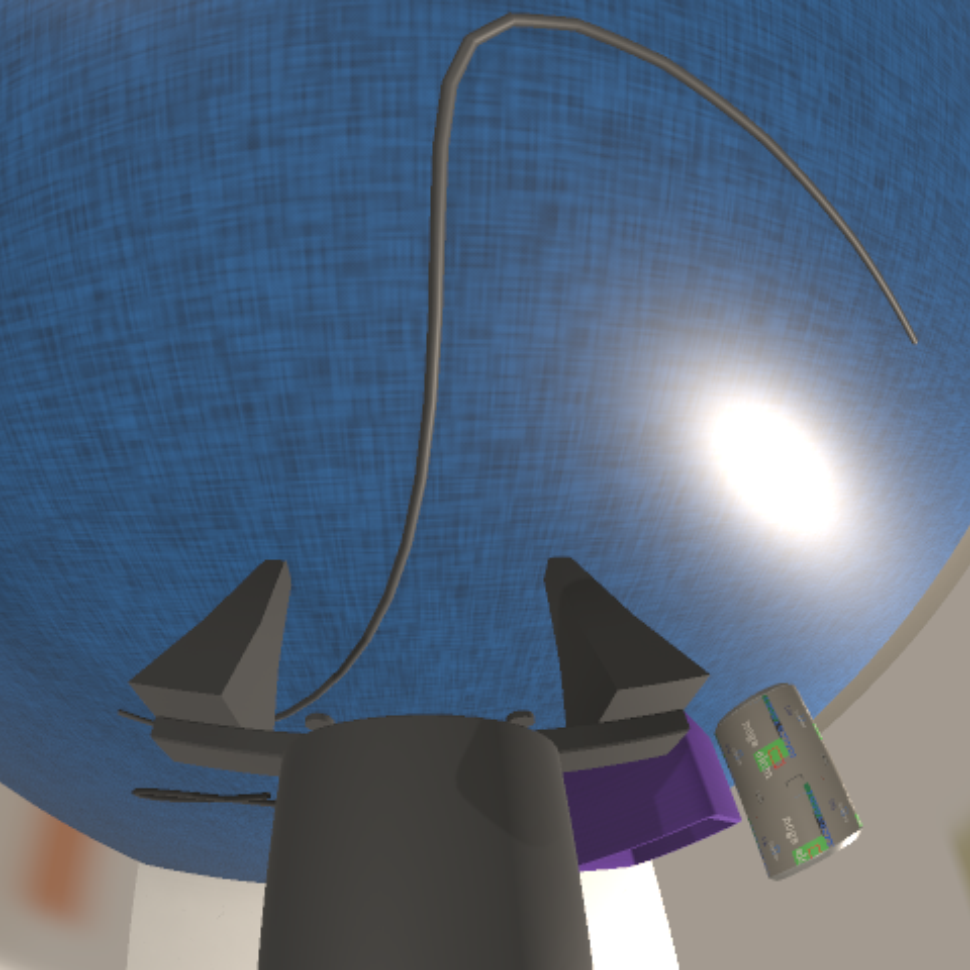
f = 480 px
To line up with the can at (787, 781), the gripper must shift right.
Measured from the fingertips, the bin at (649, 805) is seven inches away.
The distance from the fingertips to the spot at pixel (831, 358) is six inches.
The hand is nearer to either the spot at pixel (536, 671) or the spot at pixel (855, 585), and that one is the spot at pixel (536, 671).
